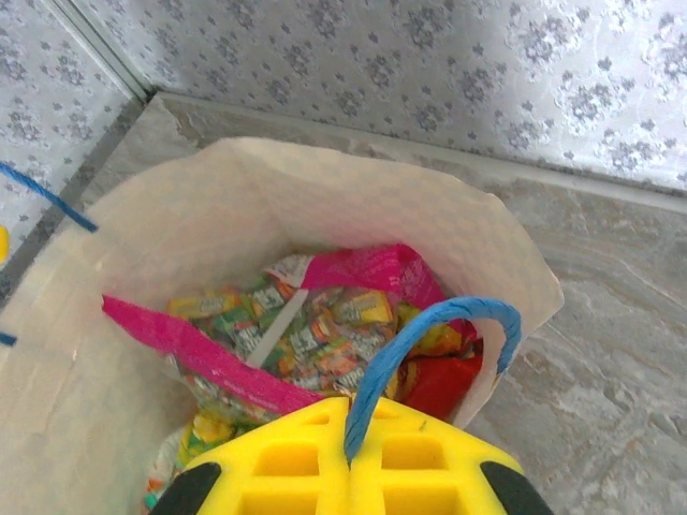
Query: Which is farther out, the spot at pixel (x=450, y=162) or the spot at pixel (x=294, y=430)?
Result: the spot at pixel (x=450, y=162)
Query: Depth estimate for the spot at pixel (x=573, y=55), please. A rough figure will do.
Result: around 38 centimetres
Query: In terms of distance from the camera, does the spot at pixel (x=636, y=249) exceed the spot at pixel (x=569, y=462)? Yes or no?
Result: yes
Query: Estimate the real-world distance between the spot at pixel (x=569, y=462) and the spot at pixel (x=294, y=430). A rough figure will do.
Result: around 41 centimetres
